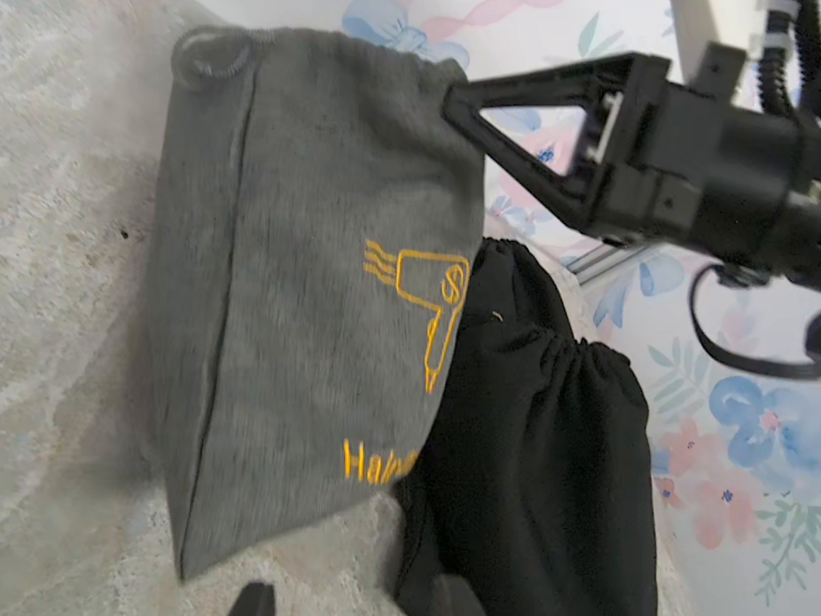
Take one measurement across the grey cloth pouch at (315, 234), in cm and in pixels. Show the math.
True size ≈ 21.1 cm
Edge pixels: (279, 532), (340, 34)
Apparent size = √((340 − 279)² + (532 − 34)²) = 502 px
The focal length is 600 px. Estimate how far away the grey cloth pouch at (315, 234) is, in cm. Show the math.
Depth = focal length × true size ÷ apparent size = 600 × 21.1 ÷ 502 = 25.2 cm
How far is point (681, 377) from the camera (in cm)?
80.4
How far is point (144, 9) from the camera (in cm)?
41.3
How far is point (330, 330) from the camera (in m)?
0.25
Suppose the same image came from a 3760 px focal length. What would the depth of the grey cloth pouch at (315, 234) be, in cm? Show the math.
Depth = focal length × true size ÷ apparent size = 3760 × 21.1 ÷ 502 = 158.0 cm
